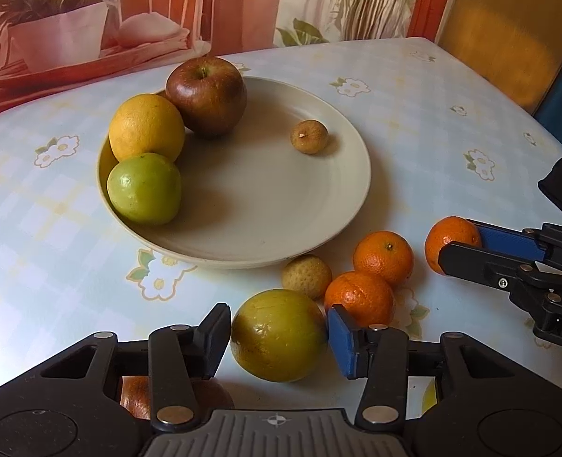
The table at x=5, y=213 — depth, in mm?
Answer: It's about 197mm away.
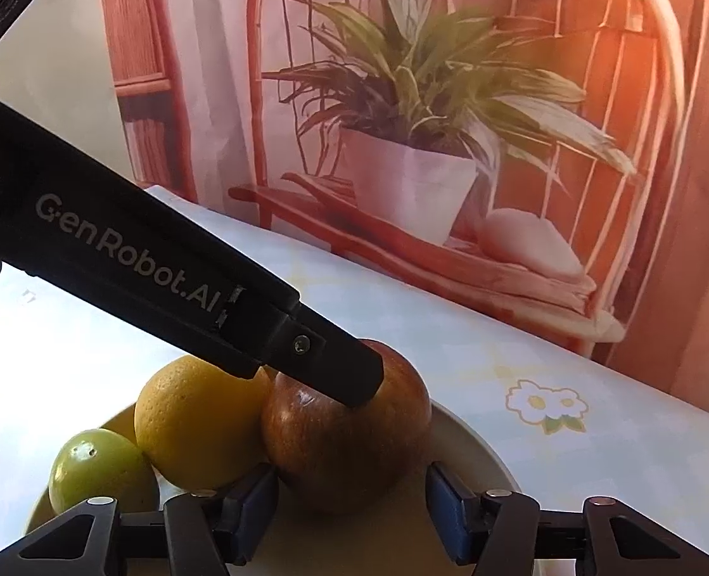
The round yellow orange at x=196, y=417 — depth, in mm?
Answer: It's about 159mm away.
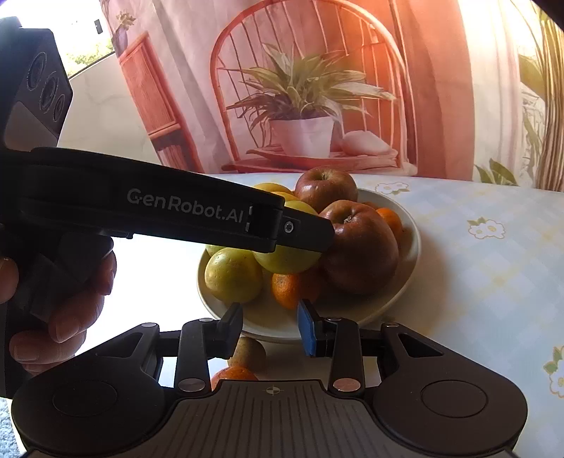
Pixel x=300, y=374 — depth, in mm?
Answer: It's about 160mm away.
